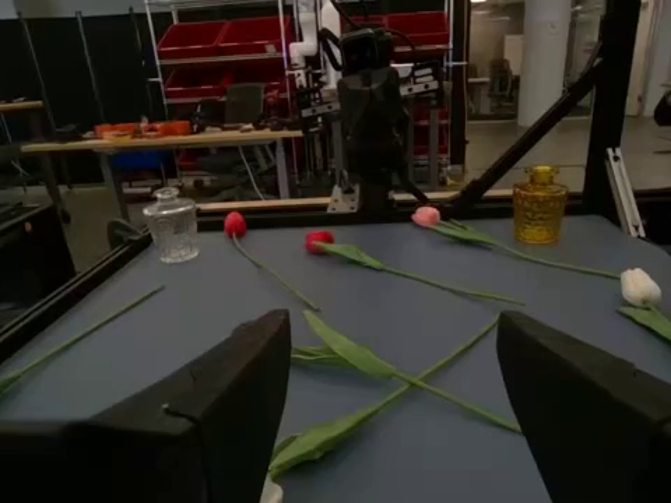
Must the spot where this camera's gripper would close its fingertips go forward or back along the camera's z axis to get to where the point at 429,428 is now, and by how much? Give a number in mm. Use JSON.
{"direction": "forward", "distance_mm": 205}

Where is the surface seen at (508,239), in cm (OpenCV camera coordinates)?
(24.9, -1.7, 63.9)

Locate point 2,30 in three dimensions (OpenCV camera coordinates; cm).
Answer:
(-290.2, -193.4, 411.1)

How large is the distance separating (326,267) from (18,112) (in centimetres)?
403.9

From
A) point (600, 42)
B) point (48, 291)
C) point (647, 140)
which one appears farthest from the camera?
point (647, 140)

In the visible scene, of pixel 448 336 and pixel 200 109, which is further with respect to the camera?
pixel 200 109

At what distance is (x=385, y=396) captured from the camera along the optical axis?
35.0 cm

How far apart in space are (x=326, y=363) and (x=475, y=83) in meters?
5.302

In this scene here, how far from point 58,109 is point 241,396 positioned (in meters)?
5.116

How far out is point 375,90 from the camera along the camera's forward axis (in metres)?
0.514

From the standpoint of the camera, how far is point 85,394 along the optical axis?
38.6cm

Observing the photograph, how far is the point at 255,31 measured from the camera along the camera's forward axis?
3828mm

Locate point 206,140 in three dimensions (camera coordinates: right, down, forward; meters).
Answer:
(-0.798, -0.690, 2.865)

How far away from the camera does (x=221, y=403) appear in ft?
0.216

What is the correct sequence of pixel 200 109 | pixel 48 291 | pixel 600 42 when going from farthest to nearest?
pixel 200 109 > pixel 48 291 > pixel 600 42

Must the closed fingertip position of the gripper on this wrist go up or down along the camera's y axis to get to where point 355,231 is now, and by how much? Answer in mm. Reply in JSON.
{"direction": "up", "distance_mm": 52}

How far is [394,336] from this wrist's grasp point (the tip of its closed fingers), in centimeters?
32.8

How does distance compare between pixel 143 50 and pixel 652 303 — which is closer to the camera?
pixel 652 303

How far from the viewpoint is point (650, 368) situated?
0.349 m

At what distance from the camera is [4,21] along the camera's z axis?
4.094 meters

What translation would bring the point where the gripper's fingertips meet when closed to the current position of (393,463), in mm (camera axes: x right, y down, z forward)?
(21, 117, 181)

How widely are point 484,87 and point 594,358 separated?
5562 mm

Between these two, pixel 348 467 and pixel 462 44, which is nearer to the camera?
pixel 348 467

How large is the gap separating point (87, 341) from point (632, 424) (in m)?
0.505

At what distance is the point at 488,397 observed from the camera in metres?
0.337

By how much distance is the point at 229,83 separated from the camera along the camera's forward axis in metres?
3.896

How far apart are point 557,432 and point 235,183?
164.95 inches
